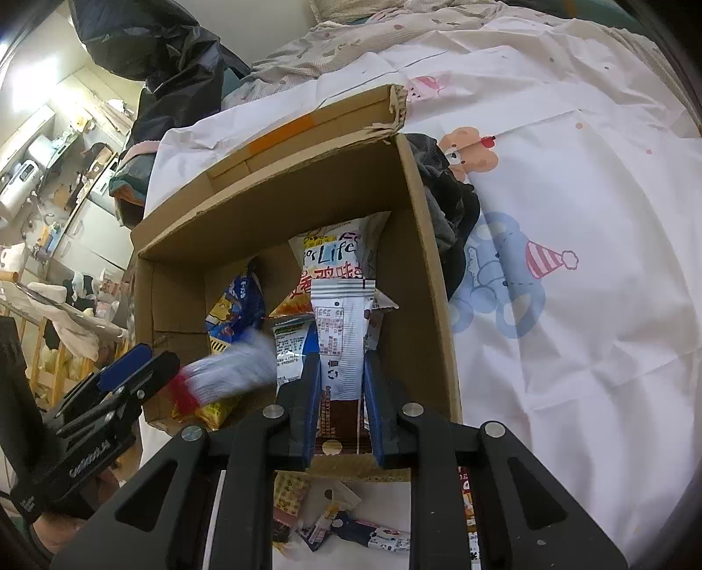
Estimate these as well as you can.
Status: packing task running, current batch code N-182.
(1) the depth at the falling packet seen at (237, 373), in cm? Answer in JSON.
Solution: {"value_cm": 20.4}
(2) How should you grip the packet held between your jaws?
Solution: Gently, without crushing it
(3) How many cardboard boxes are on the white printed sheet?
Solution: One
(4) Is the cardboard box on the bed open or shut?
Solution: The cardboard box is open at the top.
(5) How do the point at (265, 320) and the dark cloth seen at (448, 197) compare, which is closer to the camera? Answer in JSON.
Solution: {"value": "dark cloth seen at (448, 197)"}
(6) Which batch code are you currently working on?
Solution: N-182
